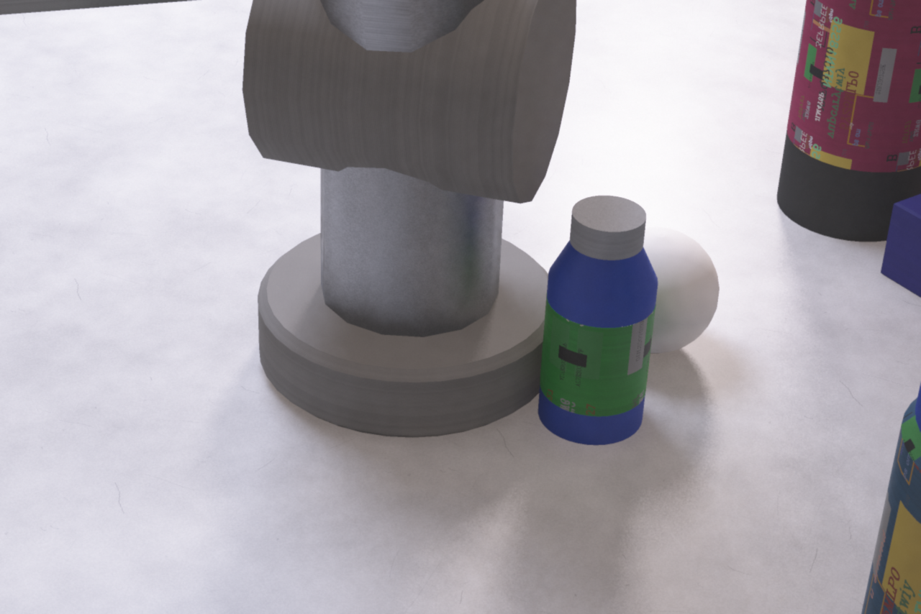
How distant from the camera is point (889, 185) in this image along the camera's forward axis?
887 mm

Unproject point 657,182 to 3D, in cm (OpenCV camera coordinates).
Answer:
(10.5, -6.6, 94.8)

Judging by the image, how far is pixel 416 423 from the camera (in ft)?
2.429

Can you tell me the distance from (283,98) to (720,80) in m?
0.433

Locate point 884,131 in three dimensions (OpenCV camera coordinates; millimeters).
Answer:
(207, -86, 870)

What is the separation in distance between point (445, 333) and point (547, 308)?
4.8cm

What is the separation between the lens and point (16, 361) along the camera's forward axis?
30.92 inches

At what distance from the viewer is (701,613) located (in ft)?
2.178

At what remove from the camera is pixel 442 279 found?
73.9 centimetres

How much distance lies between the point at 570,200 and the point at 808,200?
121 millimetres

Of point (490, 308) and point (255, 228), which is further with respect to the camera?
point (255, 228)

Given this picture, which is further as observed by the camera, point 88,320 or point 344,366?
point 88,320

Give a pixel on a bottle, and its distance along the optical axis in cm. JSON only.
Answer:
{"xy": [599, 325], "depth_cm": 71.7}

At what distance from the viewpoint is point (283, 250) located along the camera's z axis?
874mm

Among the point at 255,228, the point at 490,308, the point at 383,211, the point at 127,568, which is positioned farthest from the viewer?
the point at 255,228

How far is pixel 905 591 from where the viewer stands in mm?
561

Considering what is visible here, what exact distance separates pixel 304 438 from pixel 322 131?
0.133 meters

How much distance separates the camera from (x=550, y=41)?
70.5 centimetres
